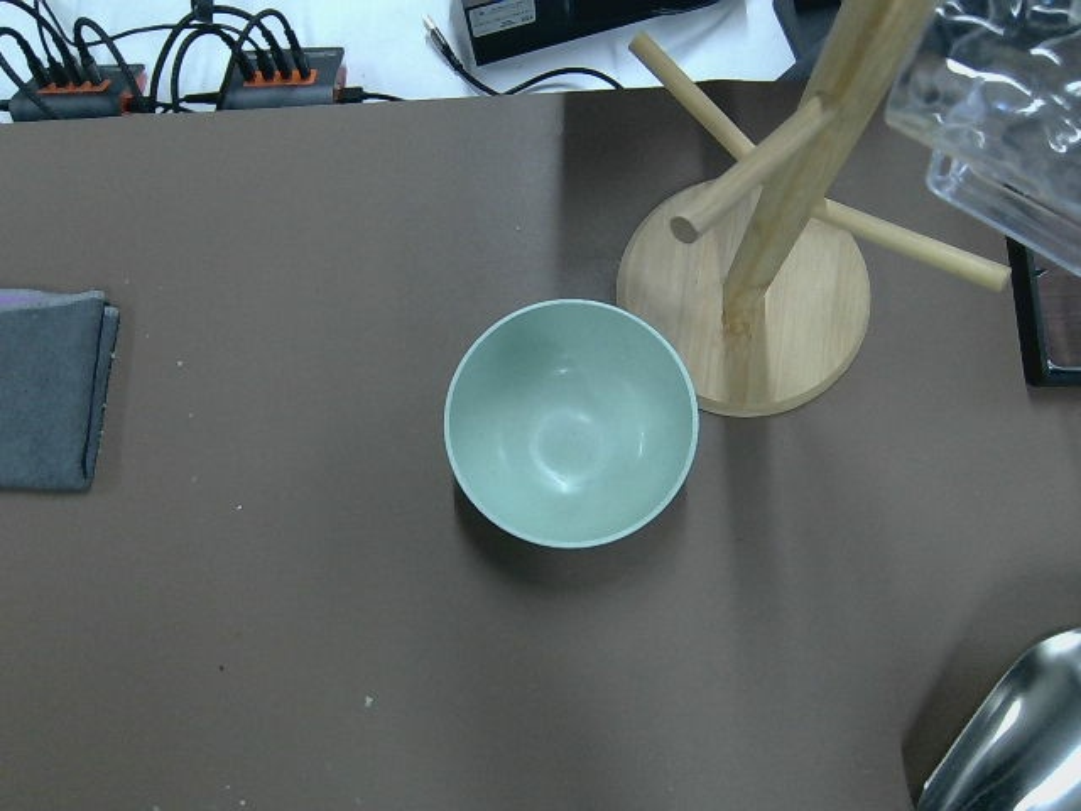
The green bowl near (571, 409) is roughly 135 mm across.
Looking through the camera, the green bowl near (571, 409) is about 468 mm away.
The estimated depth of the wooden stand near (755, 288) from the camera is 433 mm.
